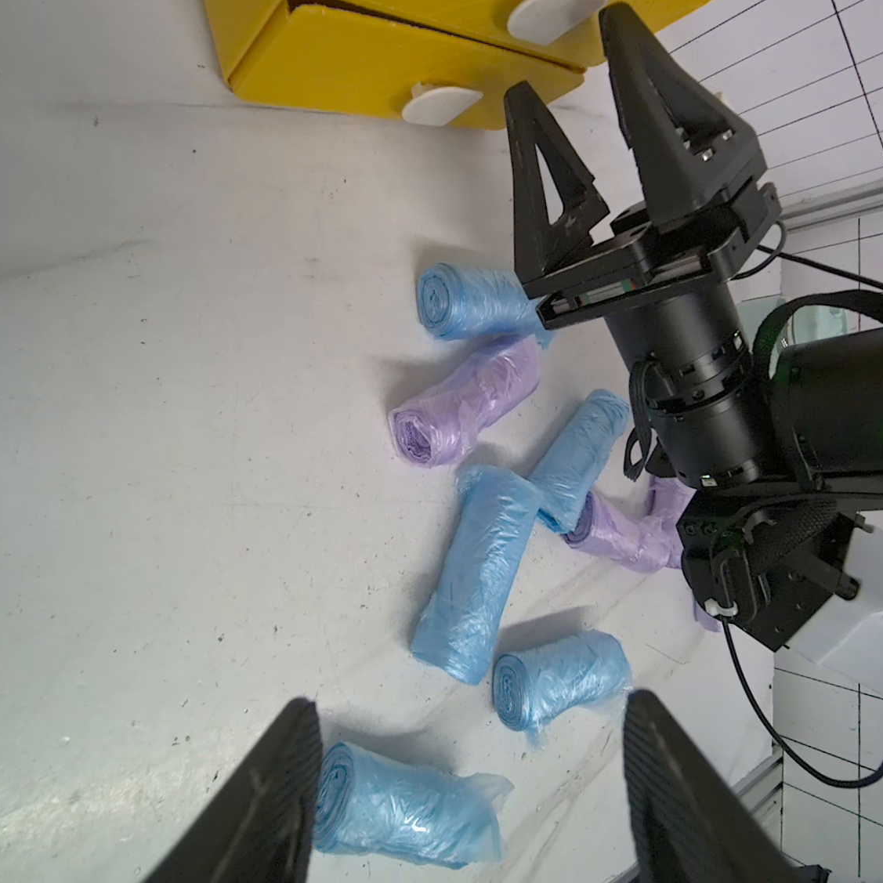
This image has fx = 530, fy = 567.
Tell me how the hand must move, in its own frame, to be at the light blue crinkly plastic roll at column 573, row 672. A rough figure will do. right 0.07 m, down 0.21 m and forward 0.17 m
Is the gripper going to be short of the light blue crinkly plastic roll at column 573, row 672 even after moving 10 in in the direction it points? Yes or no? no
